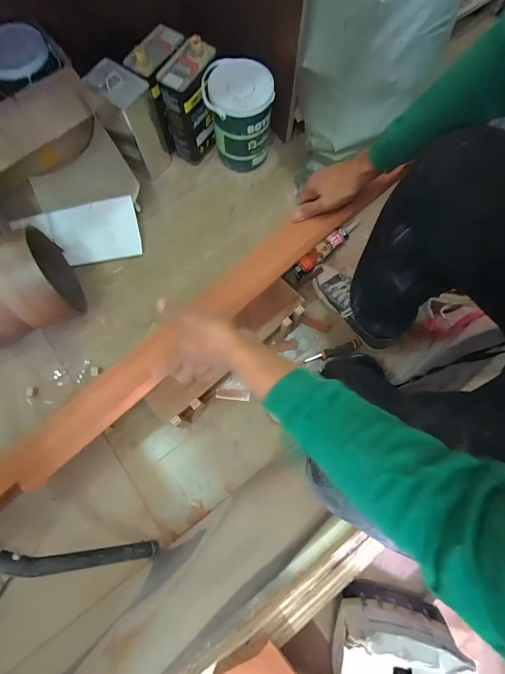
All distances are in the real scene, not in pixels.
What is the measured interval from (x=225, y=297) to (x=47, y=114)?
0.805 metres

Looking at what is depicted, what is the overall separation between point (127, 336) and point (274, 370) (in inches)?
25.93

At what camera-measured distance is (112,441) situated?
30.66 inches

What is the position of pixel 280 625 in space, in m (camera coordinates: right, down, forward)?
(0.033, 0.335, 0.363)

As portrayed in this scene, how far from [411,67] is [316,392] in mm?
821

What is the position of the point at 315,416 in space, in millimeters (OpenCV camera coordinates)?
(60, 76, 297)

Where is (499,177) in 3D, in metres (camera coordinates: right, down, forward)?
(0.312, -0.201, 0.394)

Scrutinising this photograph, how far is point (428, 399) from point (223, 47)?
4.275 feet

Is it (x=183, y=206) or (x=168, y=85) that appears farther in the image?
(x=183, y=206)

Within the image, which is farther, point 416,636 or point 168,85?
point 168,85

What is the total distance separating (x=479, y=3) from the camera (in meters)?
1.015

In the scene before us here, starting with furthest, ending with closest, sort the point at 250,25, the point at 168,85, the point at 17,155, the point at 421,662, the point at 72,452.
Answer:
1. the point at 250,25
2. the point at 17,155
3. the point at 168,85
4. the point at 72,452
5. the point at 421,662

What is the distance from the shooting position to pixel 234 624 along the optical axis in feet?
1.213

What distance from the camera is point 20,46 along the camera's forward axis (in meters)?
0.826

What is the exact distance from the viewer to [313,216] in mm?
591

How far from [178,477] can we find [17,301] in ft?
1.798

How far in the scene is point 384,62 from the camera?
674 mm

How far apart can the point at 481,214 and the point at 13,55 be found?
119.7 centimetres

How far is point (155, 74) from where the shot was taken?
2.480 ft

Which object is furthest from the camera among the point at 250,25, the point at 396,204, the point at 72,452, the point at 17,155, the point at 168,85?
the point at 250,25

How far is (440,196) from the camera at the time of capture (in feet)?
1.421

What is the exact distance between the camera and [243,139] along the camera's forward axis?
870mm

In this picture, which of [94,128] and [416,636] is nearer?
[416,636]
